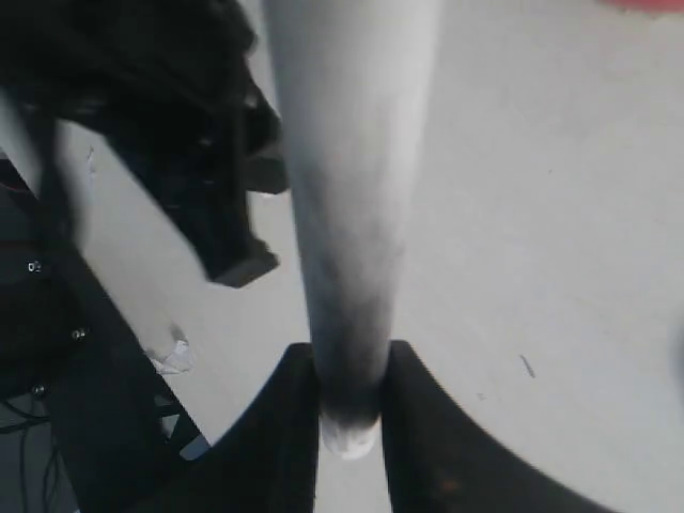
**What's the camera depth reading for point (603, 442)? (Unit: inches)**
10.9

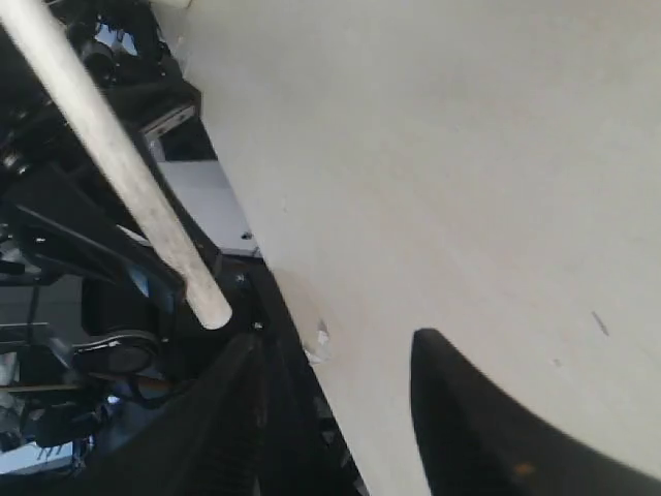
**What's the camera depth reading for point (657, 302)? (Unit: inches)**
9.5

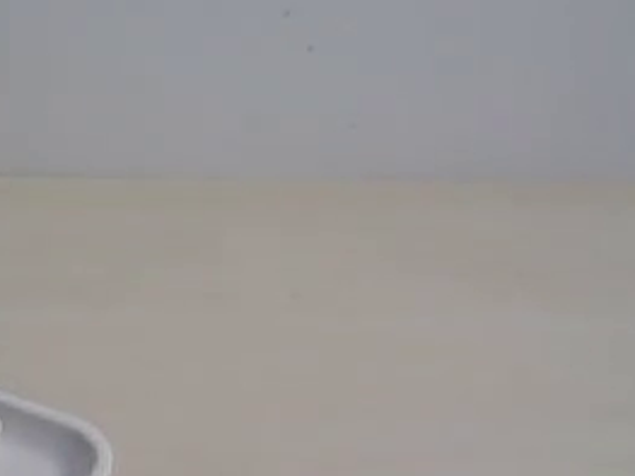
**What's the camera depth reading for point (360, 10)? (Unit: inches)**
25.9

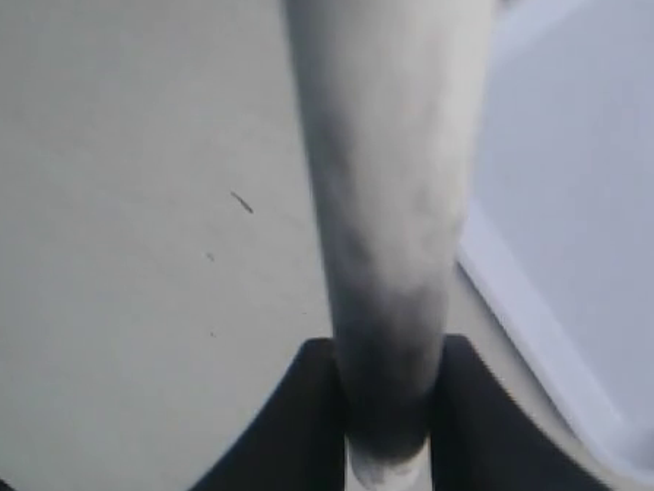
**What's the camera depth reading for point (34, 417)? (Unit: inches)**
16.1

